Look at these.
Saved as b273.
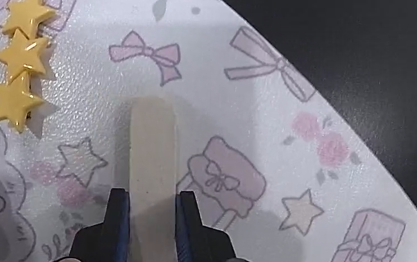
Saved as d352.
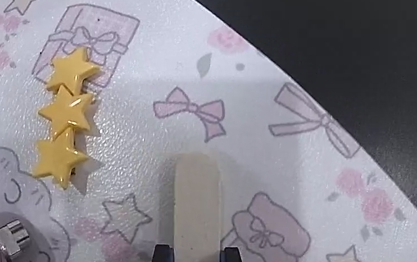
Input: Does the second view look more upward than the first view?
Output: Yes.
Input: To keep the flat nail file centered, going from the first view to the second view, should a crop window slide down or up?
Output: Down.
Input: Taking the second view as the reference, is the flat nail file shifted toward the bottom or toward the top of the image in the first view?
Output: Toward the top.
